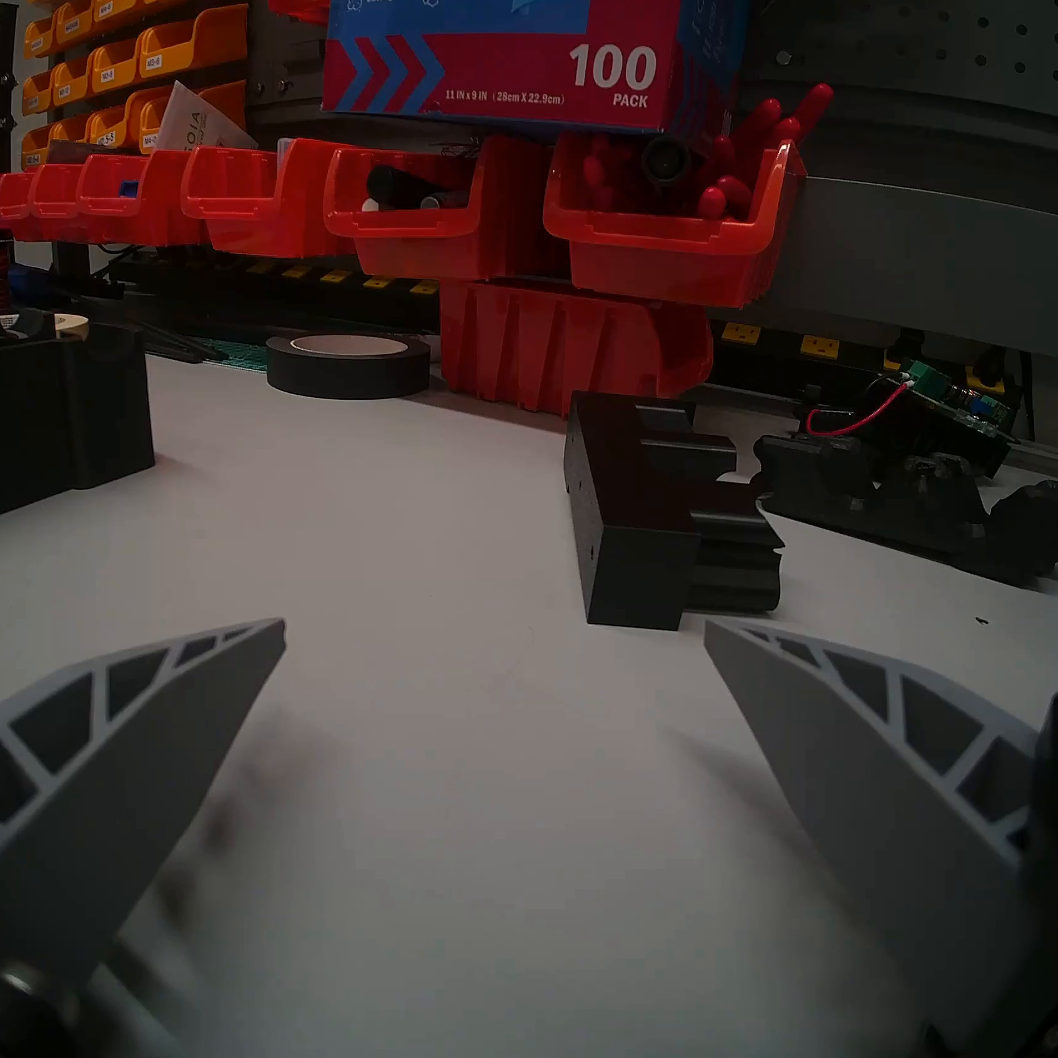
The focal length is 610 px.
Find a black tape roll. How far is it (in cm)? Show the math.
Position in the image: (335, 368)
Opposite edges: (267, 366), (428, 366)
Size in the image = 428 - 267 = 161 px
True size ≈ 10.3 cm
Distance = focal length · true size / size in the image = 610 · 10.3 / 161 = 39.0 cm
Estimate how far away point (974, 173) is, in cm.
33.2
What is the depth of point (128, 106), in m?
0.556
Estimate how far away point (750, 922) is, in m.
0.089
